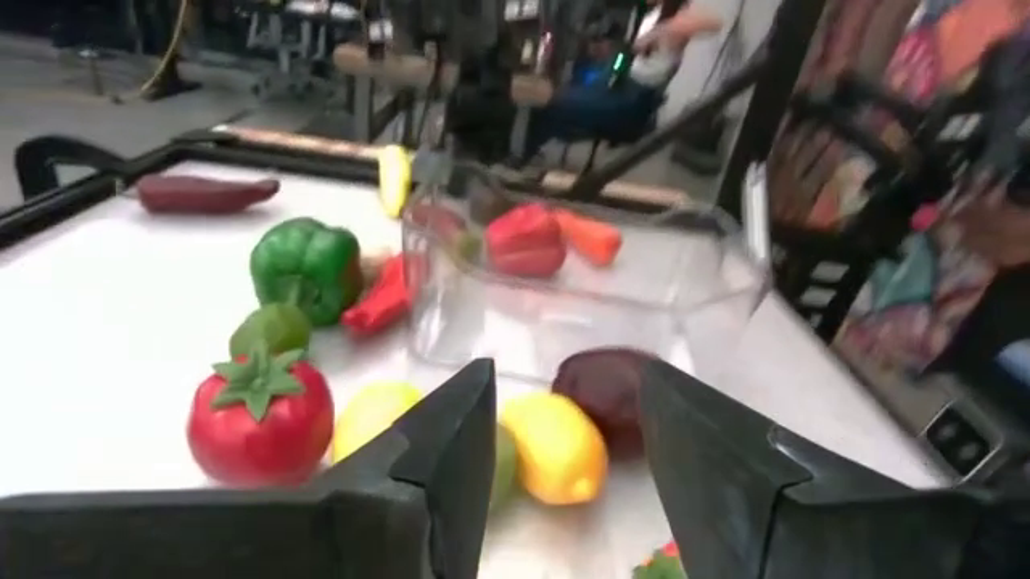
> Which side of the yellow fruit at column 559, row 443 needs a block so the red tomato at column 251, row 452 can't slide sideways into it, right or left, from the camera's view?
Left
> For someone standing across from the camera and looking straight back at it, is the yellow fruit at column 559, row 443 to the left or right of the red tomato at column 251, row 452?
Left
